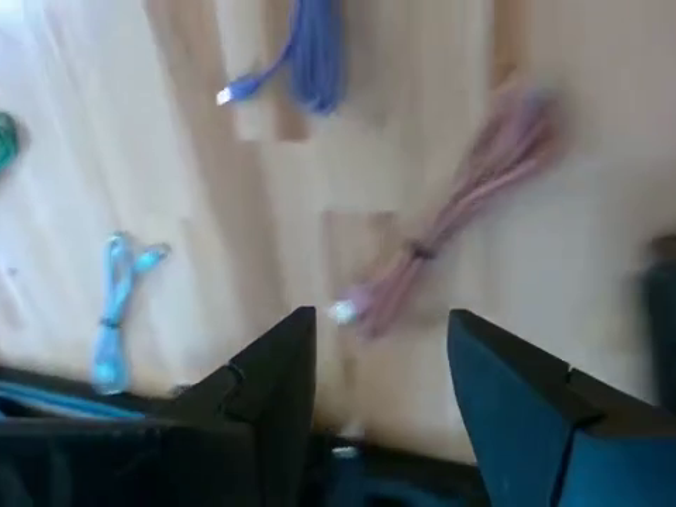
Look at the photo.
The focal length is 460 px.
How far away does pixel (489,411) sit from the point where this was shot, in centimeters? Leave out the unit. 8.2
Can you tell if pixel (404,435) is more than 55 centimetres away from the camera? no
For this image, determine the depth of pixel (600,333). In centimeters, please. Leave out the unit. 24.1
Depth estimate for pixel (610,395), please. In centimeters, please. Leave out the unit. 6.5
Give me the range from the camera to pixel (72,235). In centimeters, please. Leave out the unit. 34.1
